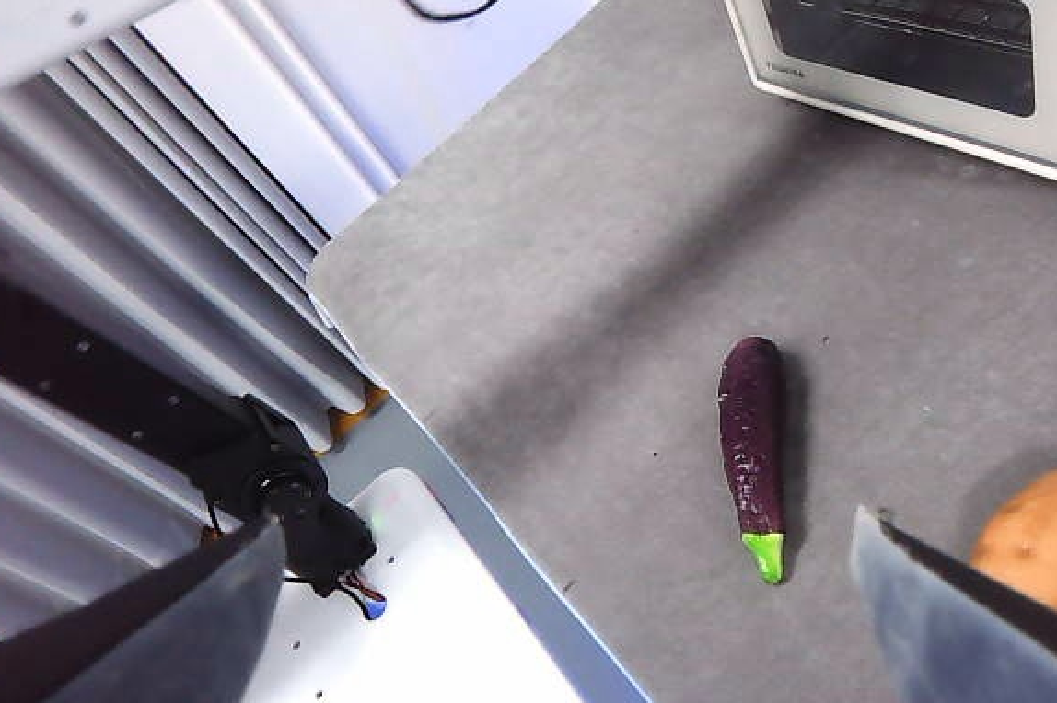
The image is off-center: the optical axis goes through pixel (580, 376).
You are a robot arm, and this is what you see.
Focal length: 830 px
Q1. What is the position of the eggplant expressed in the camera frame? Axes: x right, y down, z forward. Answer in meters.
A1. 0.113, -0.001, 0.542

